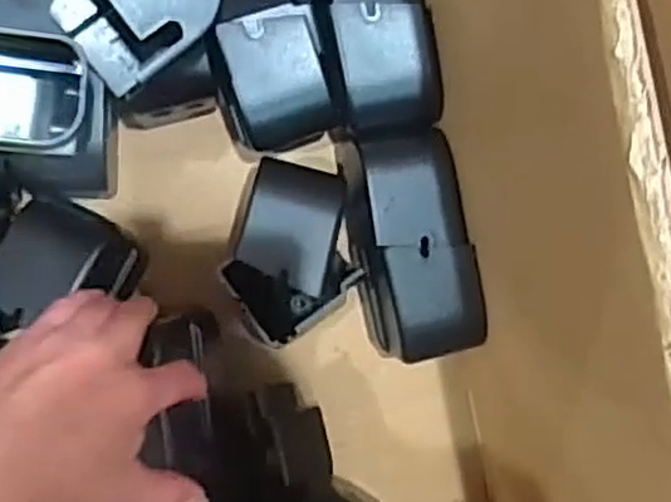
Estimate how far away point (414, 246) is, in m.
0.472
